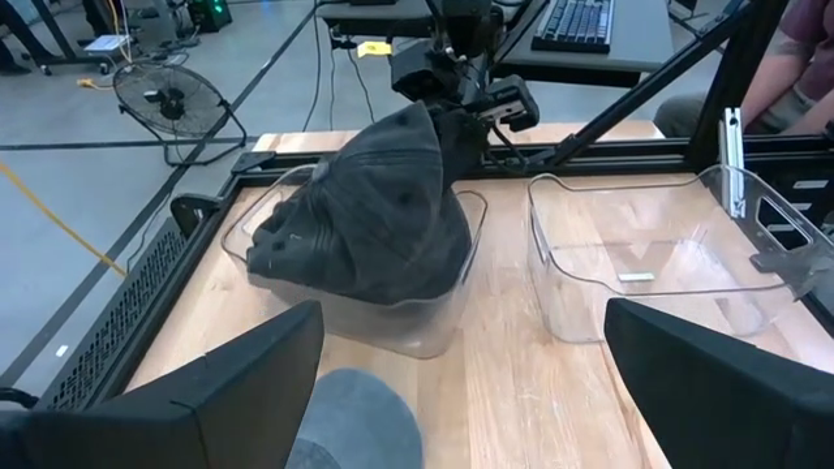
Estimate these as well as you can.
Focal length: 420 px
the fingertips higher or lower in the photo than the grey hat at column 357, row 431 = higher
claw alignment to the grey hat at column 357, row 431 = 61 mm left, 205 mm down
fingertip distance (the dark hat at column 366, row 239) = 260 mm
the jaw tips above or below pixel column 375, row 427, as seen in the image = above
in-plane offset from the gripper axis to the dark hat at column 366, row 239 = 57 mm left, 69 mm down
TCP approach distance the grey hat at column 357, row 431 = 167 mm
